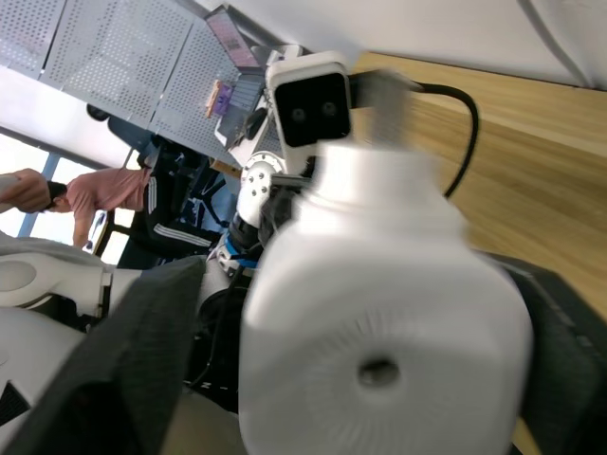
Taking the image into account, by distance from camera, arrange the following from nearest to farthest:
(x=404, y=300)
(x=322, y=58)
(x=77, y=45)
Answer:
1. (x=404, y=300)
2. (x=322, y=58)
3. (x=77, y=45)

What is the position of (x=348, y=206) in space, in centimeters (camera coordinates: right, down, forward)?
(0.9, -0.4, 7.2)

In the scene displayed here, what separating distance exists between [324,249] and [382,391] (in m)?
0.03

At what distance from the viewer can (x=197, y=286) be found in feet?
0.29

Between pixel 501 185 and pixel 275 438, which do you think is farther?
pixel 501 185

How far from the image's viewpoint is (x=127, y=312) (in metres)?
0.07

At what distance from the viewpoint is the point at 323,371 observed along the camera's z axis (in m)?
0.07

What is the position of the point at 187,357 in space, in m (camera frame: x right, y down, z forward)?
(-0.026, 0.029, 0.083)

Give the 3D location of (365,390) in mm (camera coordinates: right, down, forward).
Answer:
(12, 32, 73)

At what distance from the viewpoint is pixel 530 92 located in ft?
1.24

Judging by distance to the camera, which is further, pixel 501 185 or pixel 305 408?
pixel 501 185

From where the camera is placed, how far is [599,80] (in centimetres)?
33.9

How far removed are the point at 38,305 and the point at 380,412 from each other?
12.71 inches

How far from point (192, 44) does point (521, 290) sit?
1453mm

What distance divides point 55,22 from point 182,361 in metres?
1.49

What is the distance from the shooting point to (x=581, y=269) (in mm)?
294

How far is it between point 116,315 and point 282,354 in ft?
0.11

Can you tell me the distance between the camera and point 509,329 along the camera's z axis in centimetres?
6.8

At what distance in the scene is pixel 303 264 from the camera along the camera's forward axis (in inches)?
2.75

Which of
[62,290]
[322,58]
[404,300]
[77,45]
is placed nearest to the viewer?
[404,300]

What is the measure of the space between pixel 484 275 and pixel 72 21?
150.9 centimetres

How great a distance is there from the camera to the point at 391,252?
0.07 meters

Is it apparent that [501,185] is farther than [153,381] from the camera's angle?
Yes
